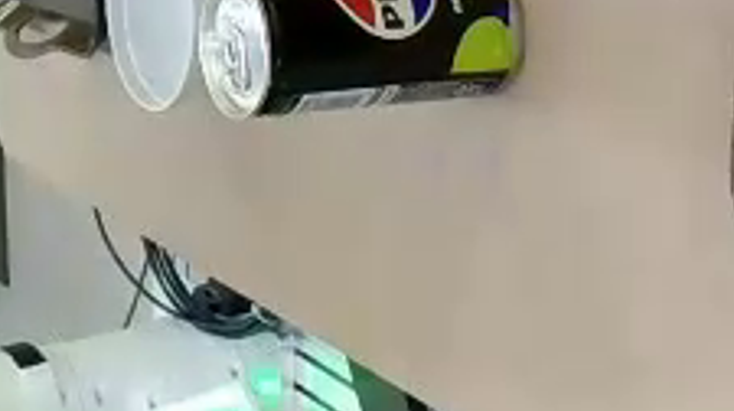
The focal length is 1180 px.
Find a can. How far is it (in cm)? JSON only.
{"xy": [298, 40], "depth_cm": 39.6}
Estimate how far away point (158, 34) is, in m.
0.633
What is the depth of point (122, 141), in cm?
81.1
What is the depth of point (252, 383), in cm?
96.5
